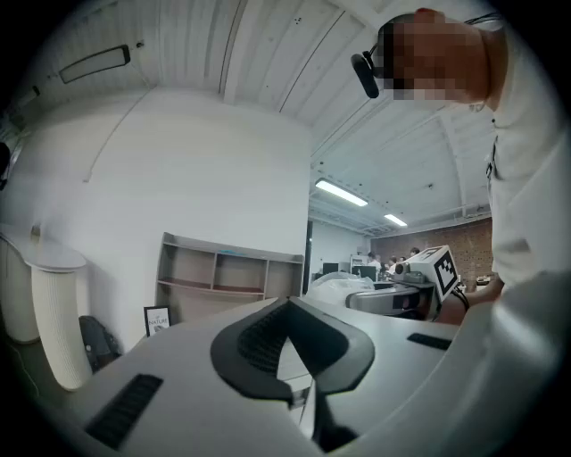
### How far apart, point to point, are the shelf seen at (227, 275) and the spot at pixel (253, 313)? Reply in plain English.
Just about 0.850 meters.

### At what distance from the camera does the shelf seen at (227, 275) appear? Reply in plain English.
I'd estimate 0.811 meters.

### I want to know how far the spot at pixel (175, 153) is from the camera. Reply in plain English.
It's about 0.770 meters away.

